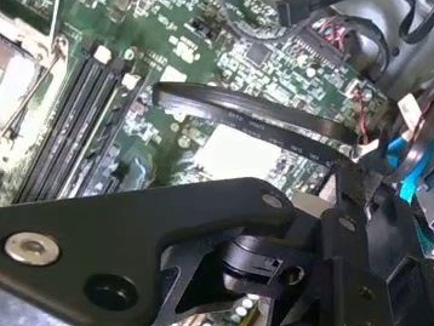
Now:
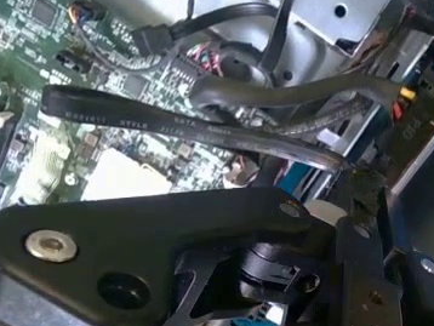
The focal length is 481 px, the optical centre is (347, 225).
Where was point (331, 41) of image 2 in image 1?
out of view
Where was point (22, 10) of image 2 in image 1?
out of view
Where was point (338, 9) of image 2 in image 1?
out of view
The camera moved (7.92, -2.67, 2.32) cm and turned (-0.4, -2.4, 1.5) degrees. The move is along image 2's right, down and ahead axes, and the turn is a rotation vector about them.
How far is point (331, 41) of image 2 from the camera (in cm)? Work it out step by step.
Same point in image 1: out of view, so can't triangulate
Depth ≈ 20.0 cm
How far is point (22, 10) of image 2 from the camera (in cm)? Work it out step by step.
Same point in image 1: out of view, so can't triangulate
Depth ≈ 26.6 cm
